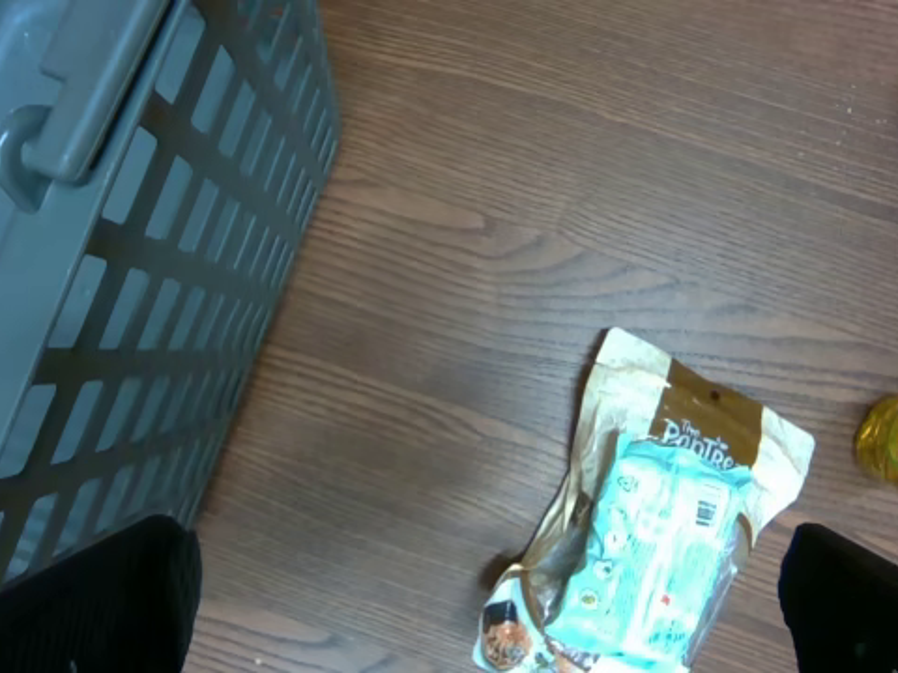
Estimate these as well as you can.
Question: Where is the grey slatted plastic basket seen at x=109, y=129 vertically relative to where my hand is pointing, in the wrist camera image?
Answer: 54 mm up

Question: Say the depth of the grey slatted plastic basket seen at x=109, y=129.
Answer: 140 mm

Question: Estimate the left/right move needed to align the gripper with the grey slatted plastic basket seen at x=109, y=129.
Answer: 85 mm to the left

